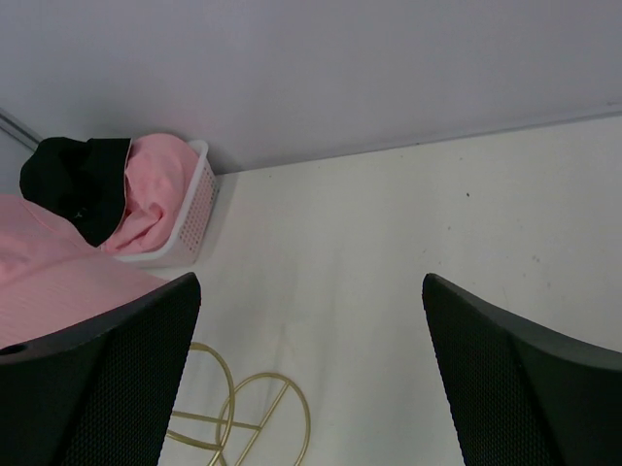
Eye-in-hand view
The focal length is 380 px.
(1) What's the camera's distance to the surface at (x=275, y=65), in centimeters?
Solution: The z-distance from the camera to the surface at (x=275, y=65) is 58.4 centimeters.
(2) Can you measure the surface at (x=208, y=39) to the surface at (x=292, y=444), in centimeters?
Solution: In the real scene, the surface at (x=208, y=39) and the surface at (x=292, y=444) are separated by 58.2 centimeters, point to point.
(3) Compared with the surface at (x=208, y=39), is the surface at (x=11, y=303) closer to the camera? (Y/N)
Solution: Y.
(4) Please report the distance between the lens and the surface at (x=539, y=212). In centimeters, please.
Solution: The surface at (x=539, y=212) is at a depth of 52.0 centimeters.
(5) What's the camera depth reading for the surface at (x=292, y=444), in centimeters?
Solution: From where the picture was taken, the surface at (x=292, y=444) is about 49.0 centimeters away.
(6) What's the distance between the surface at (x=275, y=65) and the surface at (x=184, y=246), in centimeters?
Solution: A string stretched from the surface at (x=275, y=65) to the surface at (x=184, y=246) would measure 34.4 centimeters.
(7) Tell me how far into the scene the surface at (x=251, y=190) sits, measured from the camera. In centimeters, please.
Solution: Measured from the camera, the surface at (x=251, y=190) is 77.6 centimeters away.
(8) From this vantage point, how far off is the surface at (x=184, y=246), in centimeters?
Solution: The camera is separated from the surface at (x=184, y=246) by 67.9 centimeters.
